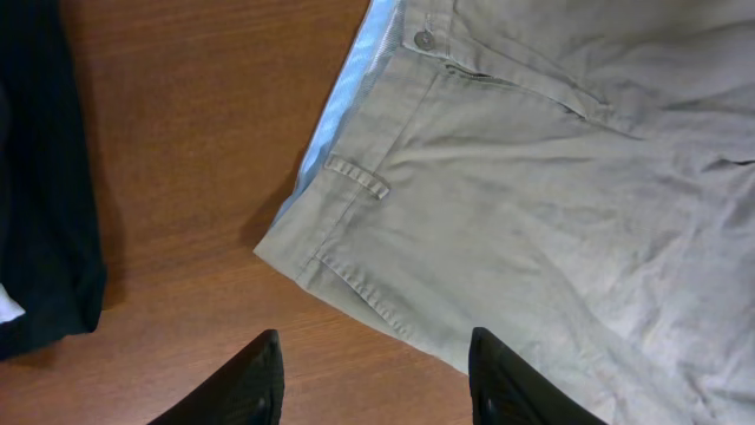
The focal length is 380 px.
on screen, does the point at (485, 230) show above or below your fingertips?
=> Above.
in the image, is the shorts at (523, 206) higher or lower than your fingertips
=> Higher.
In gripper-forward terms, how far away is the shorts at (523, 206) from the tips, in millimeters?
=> 202 millimeters.
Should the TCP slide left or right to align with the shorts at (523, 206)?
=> Right.
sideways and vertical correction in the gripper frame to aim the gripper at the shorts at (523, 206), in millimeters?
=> Right 113 millimeters, down 56 millimeters.
